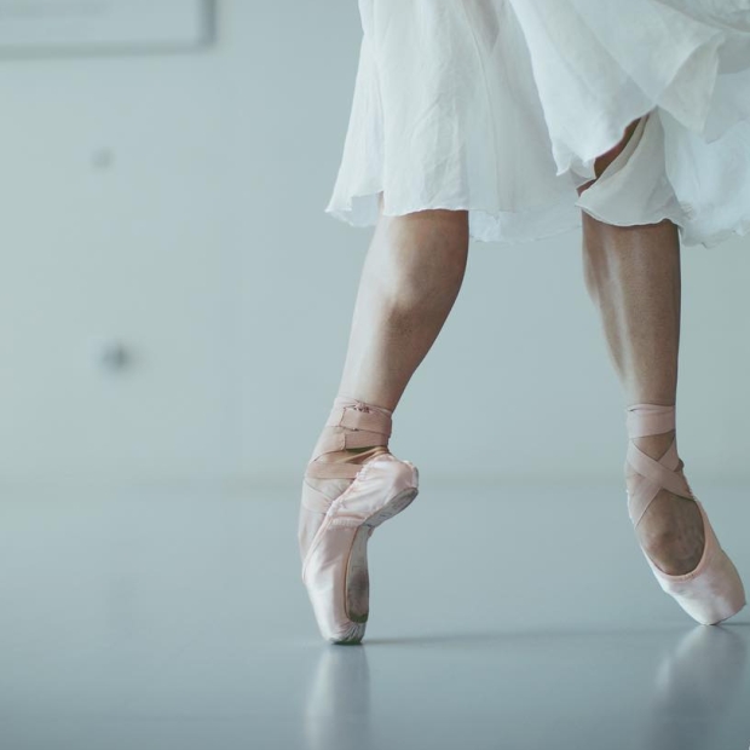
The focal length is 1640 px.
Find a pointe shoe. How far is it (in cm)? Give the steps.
Location: (348, 514)
Opposite edges: (332, 642), (363, 403)
Apparent size = sqrt((363 - 332)^2 + (642 - 403)^2) = 241 px
Real size ≈ 28.0 cm
Distance from the camera = focal length * real size / apparent size = 1640 * 28.0 / 241 = 190.5 cm
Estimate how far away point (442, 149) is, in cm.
188.9
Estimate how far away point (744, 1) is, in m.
1.944
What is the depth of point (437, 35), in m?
1.913
